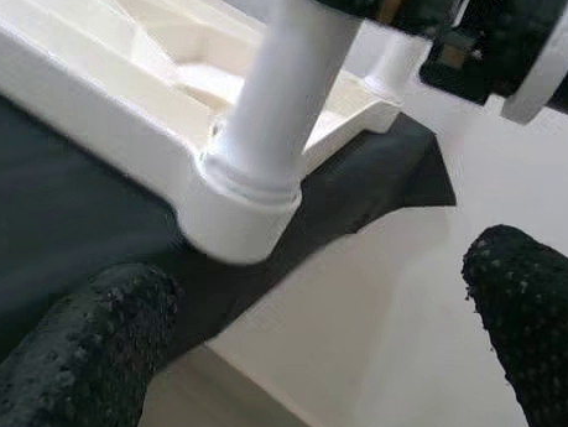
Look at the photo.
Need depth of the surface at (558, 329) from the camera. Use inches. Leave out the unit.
2.9
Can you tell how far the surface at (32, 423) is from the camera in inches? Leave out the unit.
2.2
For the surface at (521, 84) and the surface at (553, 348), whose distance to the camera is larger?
surface at (521, 84)
